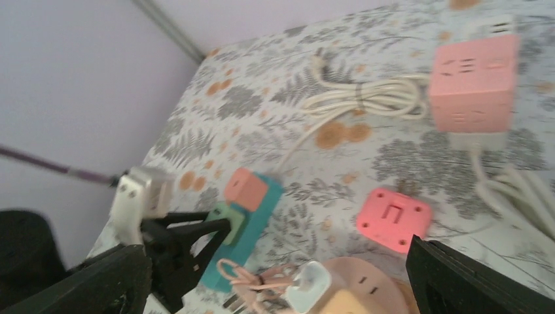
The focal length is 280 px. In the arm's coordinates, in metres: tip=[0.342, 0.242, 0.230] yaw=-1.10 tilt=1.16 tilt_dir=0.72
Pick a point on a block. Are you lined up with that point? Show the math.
Block: at (245, 191)
Going straight down, the gripper lands: below the picture
Offset right in the picture ≈ -0.141 m
Offset up in the picture ≈ 0.144 m
Picture right, in the arm's axes = (cos(yaw), sin(yaw)) = (cos(-1.10), sin(-1.10)) = (0.454, -0.891)
Picture up, in the arm's axes = (-sin(yaw), cos(yaw)) = (0.891, 0.454)
Move = offset right × picture right + offset up × picture up = -0.141 × (0.454, -0.891) + 0.144 × (0.891, 0.454) = (0.064, 0.191) m
Goal = tip + move = (0.342, 0.242) + (0.064, 0.191) = (0.406, 0.433) m
Length of the move = √(0.064² + 0.191²) = 0.201 m
Lined up (within 0.02 m)? 0.201 ≥ 0.02, so no
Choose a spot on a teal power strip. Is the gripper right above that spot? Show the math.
Teal power strip: at (235, 252)
Going straight down, the gripper lands: below the picture
Offset right in the picture ≈ -0.178 m
Offset up in the picture ≈ 0.086 m
Picture right, in the arm's axes = (cos(yaw), sin(yaw)) = (cos(-1.10), sin(-1.10)) = (0.454, -0.891)
Picture up, in the arm's axes = (-sin(yaw), cos(yaw)) = (0.891, 0.454)
Move = offset right × picture right + offset up × picture up = -0.178 × (0.454, -0.891) + 0.086 × (0.891, 0.454) = (-0.004, 0.198) m
Goal = tip + move = (0.342, 0.242) + (-0.004, 0.198) = (0.338, 0.440) m
Length of the move = √((-0.004)² + 0.198²) = 0.198 m
Lined up (within 0.02 m)? 0.198 ≥ 0.02, so no
